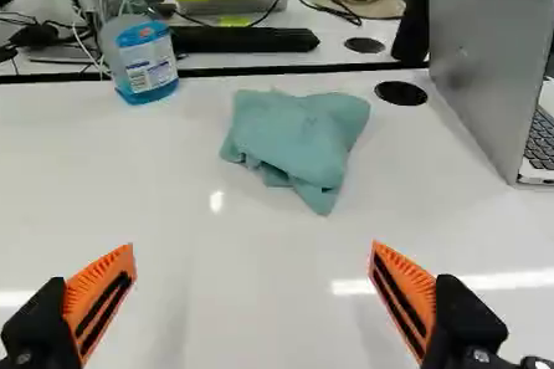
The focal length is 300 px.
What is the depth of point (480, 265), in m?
0.29
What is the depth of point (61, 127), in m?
0.47
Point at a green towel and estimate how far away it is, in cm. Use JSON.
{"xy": [302, 141], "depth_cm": 35.6}
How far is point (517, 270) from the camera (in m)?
0.28
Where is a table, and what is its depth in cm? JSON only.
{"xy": [237, 326], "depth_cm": 24.9}
